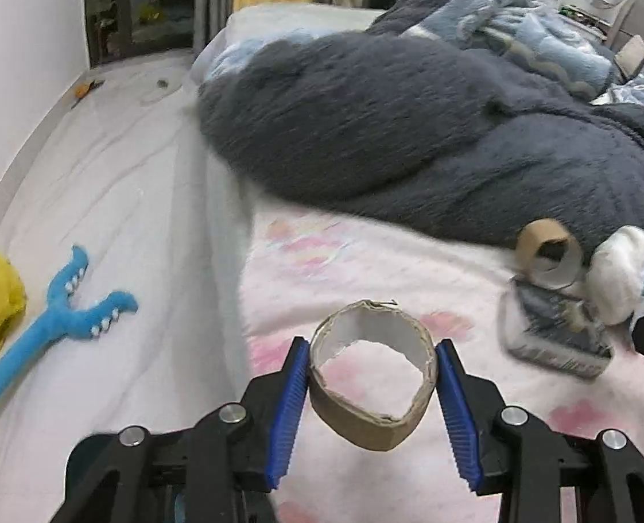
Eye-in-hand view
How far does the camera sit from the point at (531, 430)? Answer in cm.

6.2 centimeters

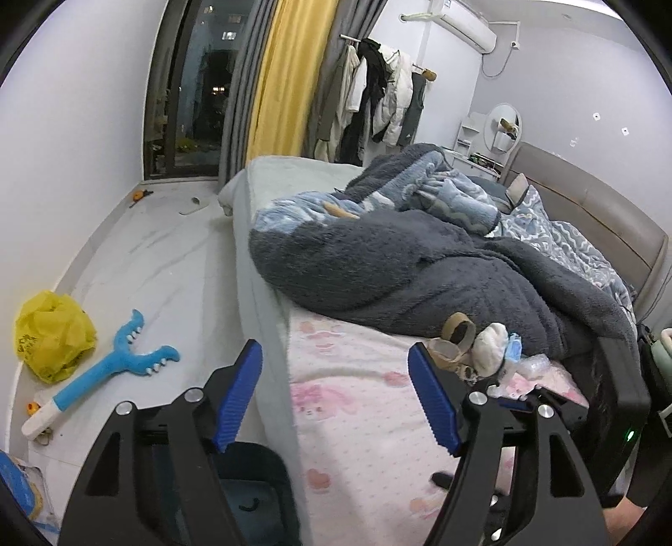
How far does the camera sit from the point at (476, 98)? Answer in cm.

191.9 centimeters

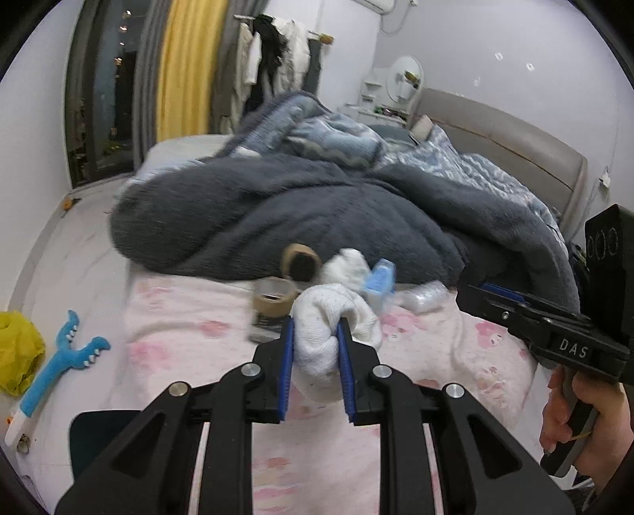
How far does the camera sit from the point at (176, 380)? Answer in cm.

17.1 centimeters

